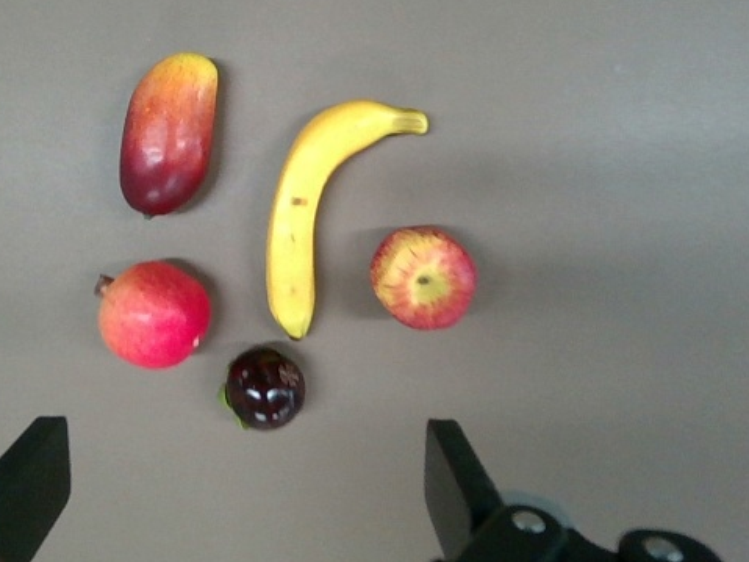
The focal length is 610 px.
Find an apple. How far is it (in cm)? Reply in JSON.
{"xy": [424, 276], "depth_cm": 40.4}
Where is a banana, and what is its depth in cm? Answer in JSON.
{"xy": [344, 129], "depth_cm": 43.1}
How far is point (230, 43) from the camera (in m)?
0.468
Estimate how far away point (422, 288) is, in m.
0.405
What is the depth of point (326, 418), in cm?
48.4
